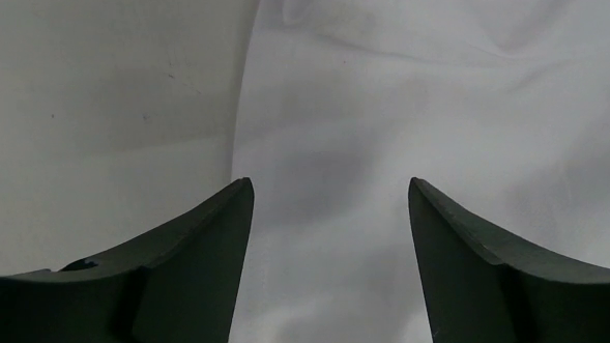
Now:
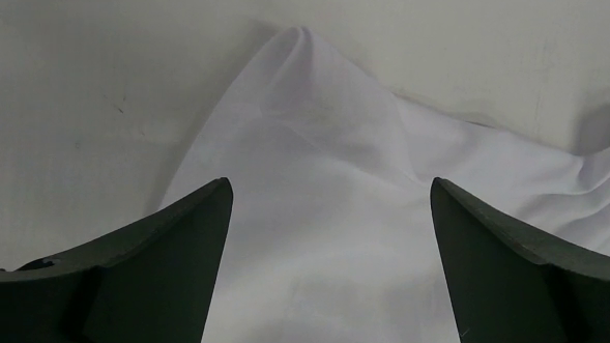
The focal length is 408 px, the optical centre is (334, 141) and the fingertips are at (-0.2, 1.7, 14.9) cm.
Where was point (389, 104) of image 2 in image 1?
out of view
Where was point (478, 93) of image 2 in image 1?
out of view
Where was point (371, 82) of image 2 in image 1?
out of view
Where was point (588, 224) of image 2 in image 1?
out of view
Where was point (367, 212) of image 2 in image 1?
[454, 109]
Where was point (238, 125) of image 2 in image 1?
[282, 54]
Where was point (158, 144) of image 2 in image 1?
[214, 94]
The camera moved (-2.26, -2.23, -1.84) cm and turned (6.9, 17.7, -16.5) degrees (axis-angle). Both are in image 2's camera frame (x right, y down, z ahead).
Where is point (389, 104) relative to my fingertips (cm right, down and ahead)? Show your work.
Match in image 1: out of view, so can't triangulate
Depth ≈ 21.6 cm
Right of the camera = (x − centre x) × depth ÷ focal length = (389 − 334) × 21.6 ÷ 408 = 2.9 cm
Down from the camera = (y − centre y) × depth ÷ focal length = (104 − 141) × 21.6 ÷ 408 = -2.0 cm
Offset = (right, down, depth) − fingertips = (2.9, -2.0, 21.6) − (-0.2, 1.7, 14.9) = (3.1, -3.7, 6.7) cm
Between the fingers? no
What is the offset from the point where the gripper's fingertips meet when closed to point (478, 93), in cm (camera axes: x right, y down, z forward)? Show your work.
Match in image 1: out of view, so can't triangulate
Depth ≈ 24.8 cm
Right of the camera = (x − centre x) × depth ÷ focal length = (478 − 334) × 24.8 ÷ 408 = 8.8 cm
Down from the camera = (y − centre y) × depth ÷ focal length = (93 − 141) × 24.8 ÷ 408 = -2.9 cm
Offset = (right, down, depth) − fingertips = (8.8, -2.9, 24.8) − (-0.2, 1.7, 14.9) = (9.0, -4.6, 9.9) cm
Between the fingers? no
